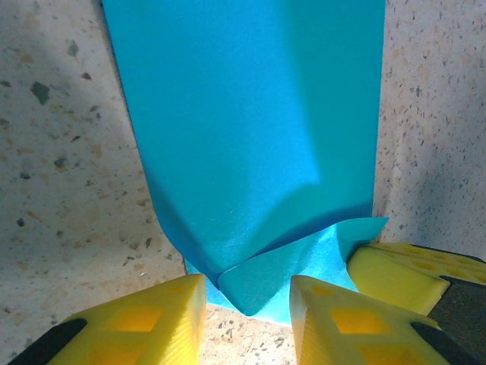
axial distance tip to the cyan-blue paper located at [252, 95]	29 mm
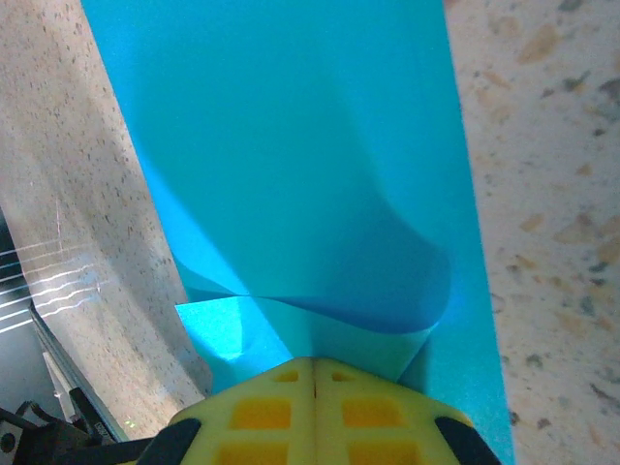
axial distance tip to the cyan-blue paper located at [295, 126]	10 mm
